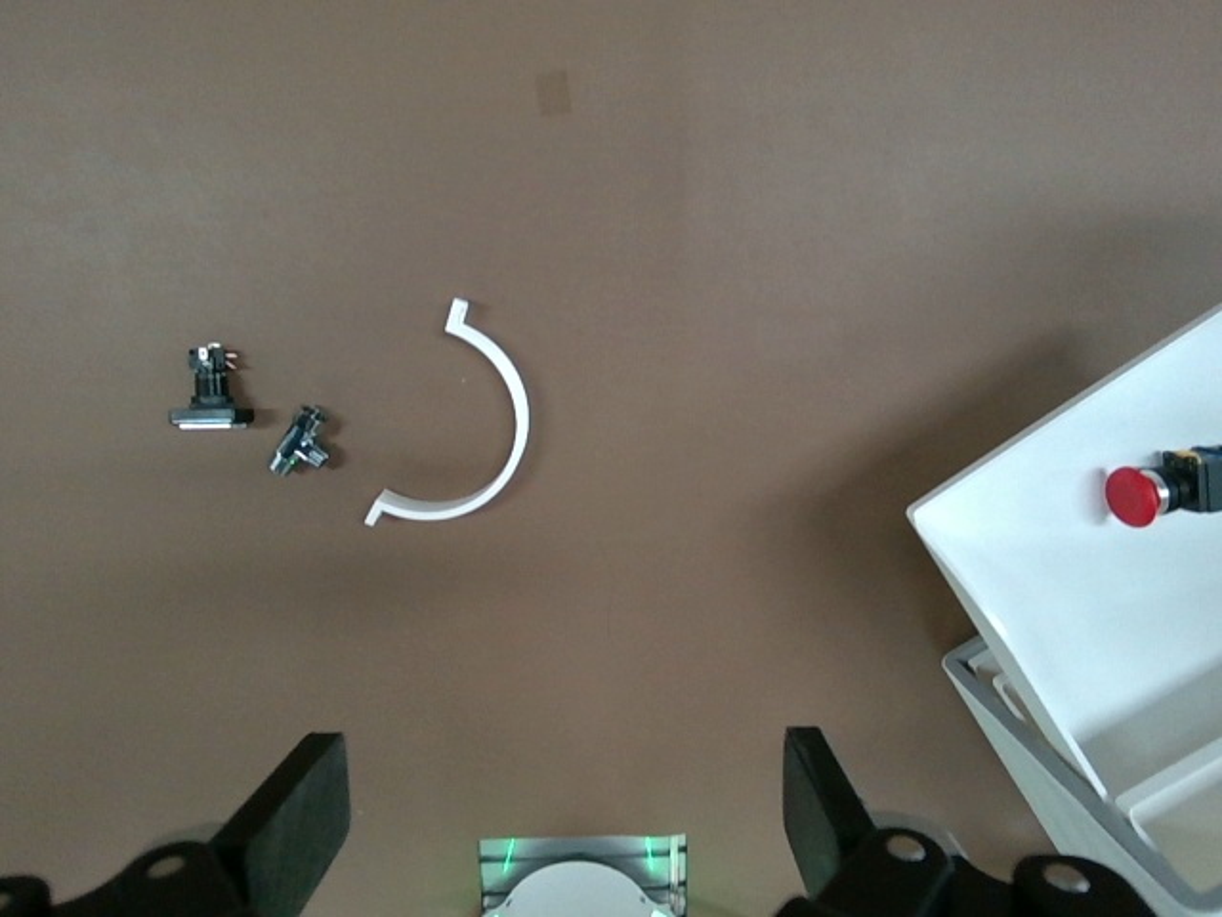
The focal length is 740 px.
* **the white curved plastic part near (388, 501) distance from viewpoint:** 598 mm.
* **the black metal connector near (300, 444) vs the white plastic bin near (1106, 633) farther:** The black metal connector.
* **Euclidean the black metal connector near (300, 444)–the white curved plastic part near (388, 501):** 81 mm.
